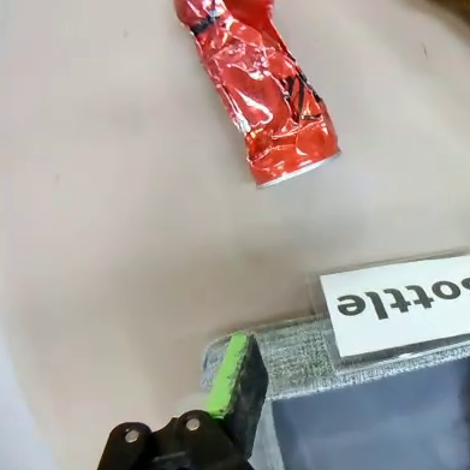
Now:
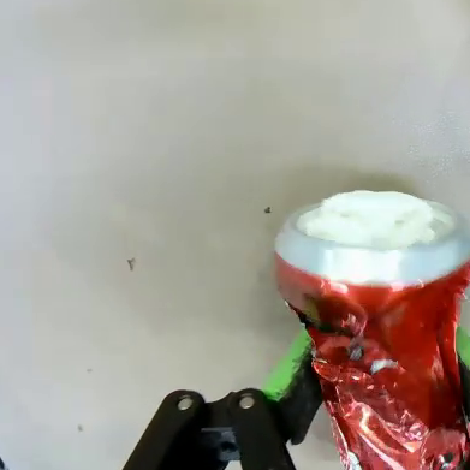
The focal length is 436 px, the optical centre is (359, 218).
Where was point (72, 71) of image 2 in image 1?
out of view
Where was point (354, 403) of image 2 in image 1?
[241, 65]
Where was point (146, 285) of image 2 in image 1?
[129, 44]
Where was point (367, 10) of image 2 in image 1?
out of view
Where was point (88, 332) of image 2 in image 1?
[86, 83]
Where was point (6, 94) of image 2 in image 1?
out of view
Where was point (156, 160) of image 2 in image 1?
out of view
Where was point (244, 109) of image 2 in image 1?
out of view
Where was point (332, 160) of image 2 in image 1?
out of view
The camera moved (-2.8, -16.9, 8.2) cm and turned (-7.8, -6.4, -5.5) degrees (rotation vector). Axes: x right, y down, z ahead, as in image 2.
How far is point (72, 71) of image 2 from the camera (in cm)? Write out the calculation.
In image 1: out of view, so can't triangulate
Depth ≈ 11.2 cm
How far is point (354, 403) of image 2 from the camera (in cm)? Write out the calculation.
In image 1: (241, 65)
Lens distortion: too large to triangulate
Depth ≈ 12.4 cm
